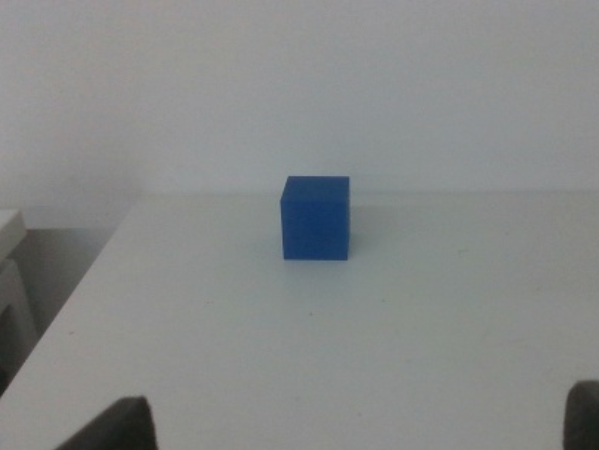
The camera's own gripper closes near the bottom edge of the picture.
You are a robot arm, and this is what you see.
(1) How far ahead, along the approach direction, is the blue cube at x=314, y=218 from the gripper fingers?
Solution: 39.3cm.
(2) what sideways move puts the gripper in line with the blue cube at x=314, y=218?
Solution: Left: 2.6cm.
